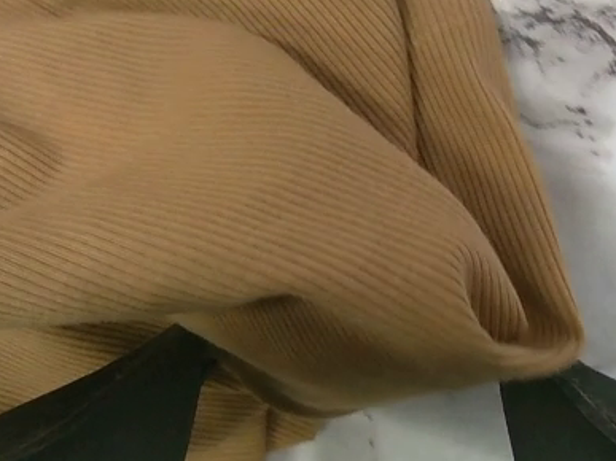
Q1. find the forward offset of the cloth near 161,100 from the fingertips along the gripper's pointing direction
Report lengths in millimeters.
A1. That'd be 14 millimeters.

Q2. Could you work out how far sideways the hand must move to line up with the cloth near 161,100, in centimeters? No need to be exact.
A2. From here, 3 centimeters to the left.

